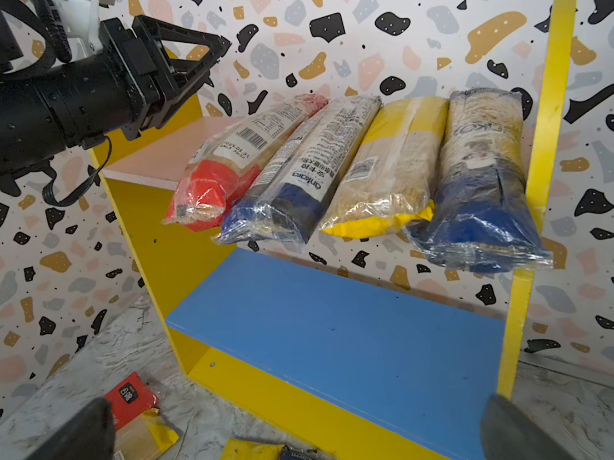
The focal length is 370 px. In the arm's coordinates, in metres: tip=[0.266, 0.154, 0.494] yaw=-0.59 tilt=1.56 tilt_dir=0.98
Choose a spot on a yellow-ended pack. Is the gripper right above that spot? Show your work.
Yellow-ended pack: at (382, 197)
Going straight down, the gripper lands: below the image
Gap right in the image ~ 0.057 m
Gap up in the image ~ 0.173 m
Image right, in the arm's axes = (cos(yaw), sin(yaw)) = (cos(-0.59), sin(-0.59)) = (0.831, -0.556)
Image up, in the arm's axes = (-sin(yaw), cos(yaw)) = (0.556, 0.831)
Move = gap right * image right + gap up * image up = 0.057 * (0.831, -0.556) + 0.173 * (0.556, 0.831) = (0.144, 0.112) m
Goal = tip + move = (0.266, 0.154) + (0.144, 0.112) = (0.410, 0.266) m
Length of the move = sqrt(0.144**2 + 0.112**2) = 0.182 m
Lined up (within 0.02 m)? 0.182 >= 0.02, so no
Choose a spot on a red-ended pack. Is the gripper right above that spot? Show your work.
Red-ended pack: at (223, 169)
Going straight down, the gripper lands: below the image
Gap right in the image ~ -0.069 m
Gap up in the image ~ 0.250 m
Image right, in the arm's axes = (cos(yaw), sin(yaw)) = (cos(-0.59), sin(-0.59)) = (0.831, -0.556)
Image up, in the arm's axes = (-sin(yaw), cos(yaw)) = (0.556, 0.831)
Move = gap right * image right + gap up * image up = -0.069 * (0.831, -0.556) + 0.250 * (0.556, 0.831) = (0.082, 0.246) m
Goal = tip + move = (0.266, 0.154) + (0.082, 0.246) = (0.348, 0.400) m
Length of the move = sqrt(0.082**2 + 0.246**2) = 0.259 m
Lined up (within 0.02 m)? 0.259 >= 0.02, so no
